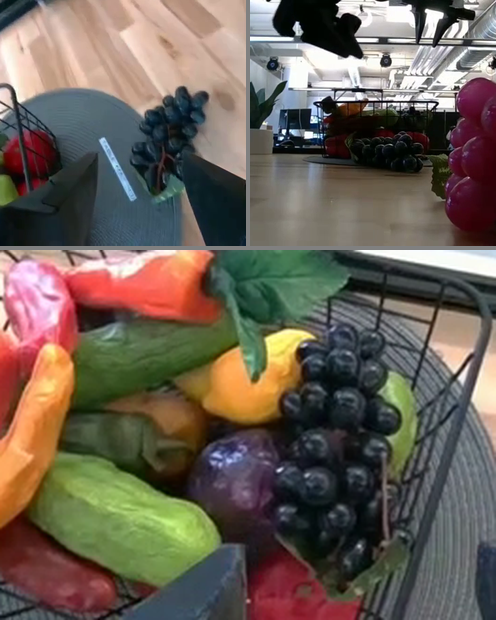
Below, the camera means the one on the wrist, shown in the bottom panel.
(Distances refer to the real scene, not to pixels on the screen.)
The Euclidean distance from the spot at (461, 517) to the spot at (368, 572) measures 13 cm.
Along the camera's viewing axis, the spot at (393, 322) is 42 cm out.
From the viewpoint of this photo, the spot at (30, 329) is 31 cm away.
From where the picture was taken, the spot at (461, 517) is about 38 cm away.
In camera coordinates, the spot at (466, 451) has a depth of 39 cm.
Relative to the camera, the spot at (297, 517) sits at a depth of 28 cm.
